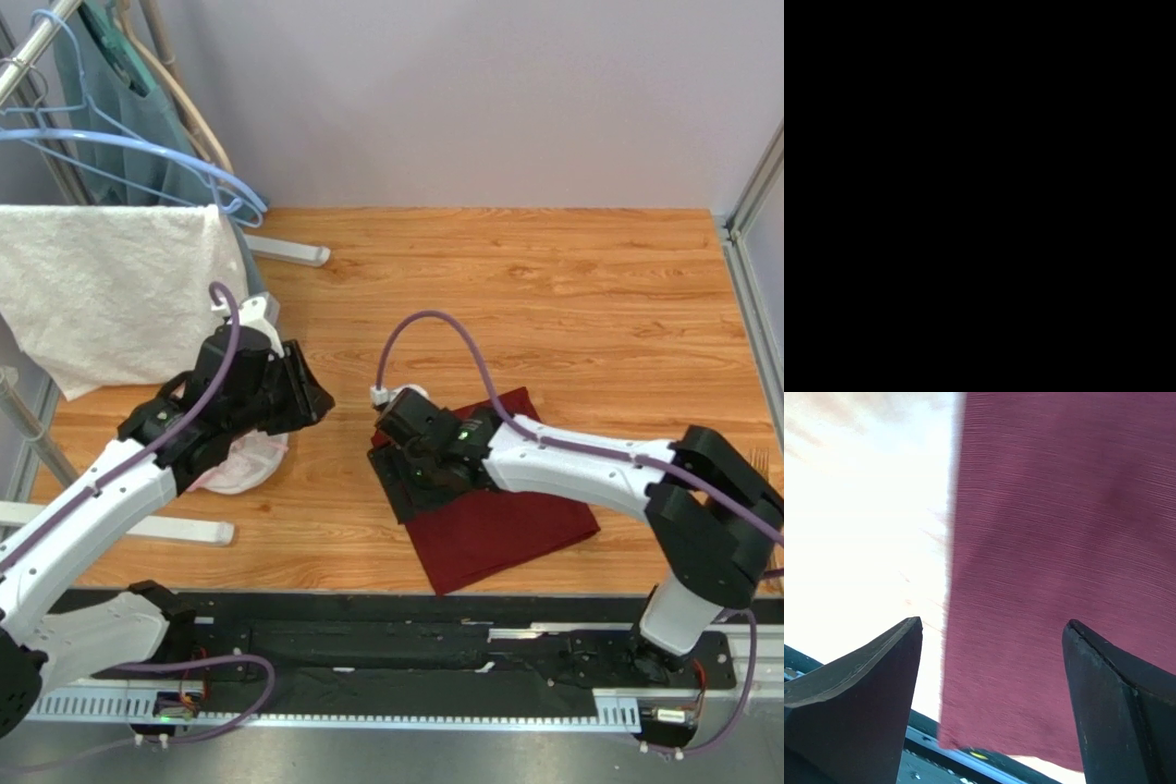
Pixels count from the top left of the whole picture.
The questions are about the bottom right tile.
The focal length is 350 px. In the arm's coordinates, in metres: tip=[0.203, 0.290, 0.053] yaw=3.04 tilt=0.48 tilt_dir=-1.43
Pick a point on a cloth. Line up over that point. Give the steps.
Cloth: pixel (1138, 539)
Going straight down, the gripper lands at: (999, 590)
Gap right in the picture ≈ 0.065 m
Gap up in the picture ≈ 0.030 m
Picture right, in the arm's axes = (cos(yaw), sin(yaw)) = (cos(3.04), sin(3.04)) = (-0.995, 0.101)
Picture up, in the arm's axes = (-sin(yaw), cos(yaw)) = (-0.101, -0.995)
Move = gap right · picture right + gap up · picture up = 0.065 · (-0.995, 0.101) + 0.030 · (-0.101, -0.995) = (-0.068, -0.023) m
New position = tip + move = (0.203, 0.290) + (-0.068, -0.023) = (0.135, 0.267) m
Distance to move = √((-0.068)² + (-0.023)²) = 0.072 m
Lined up before moving (within 0.02 m)? 0.072 ≥ 0.02, so no
